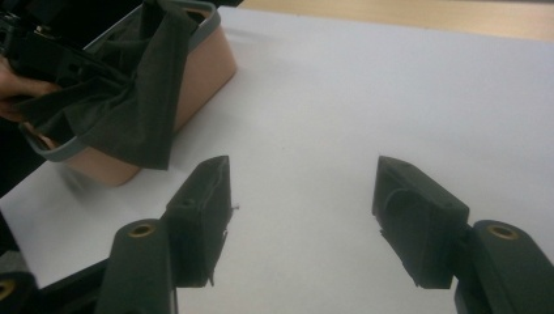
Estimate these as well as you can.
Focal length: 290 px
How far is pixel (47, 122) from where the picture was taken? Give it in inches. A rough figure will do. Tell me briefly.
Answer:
From the viewpoint of this photo, pixel (47, 122) is 12 in away.
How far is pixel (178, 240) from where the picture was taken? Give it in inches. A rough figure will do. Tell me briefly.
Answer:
From the viewpoint of this photo, pixel (178, 240) is 3 in away.
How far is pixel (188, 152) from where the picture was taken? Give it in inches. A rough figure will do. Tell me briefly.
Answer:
From the viewpoint of this photo, pixel (188, 152) is 14 in away.
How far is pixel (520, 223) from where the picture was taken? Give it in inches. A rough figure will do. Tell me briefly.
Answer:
From the viewpoint of this photo, pixel (520, 223) is 8 in away.
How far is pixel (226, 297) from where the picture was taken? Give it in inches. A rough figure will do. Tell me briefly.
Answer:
From the viewpoint of this photo, pixel (226, 297) is 9 in away.
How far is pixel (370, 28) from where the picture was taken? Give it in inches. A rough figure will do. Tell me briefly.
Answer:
From the viewpoint of this photo, pixel (370, 28) is 15 in away.
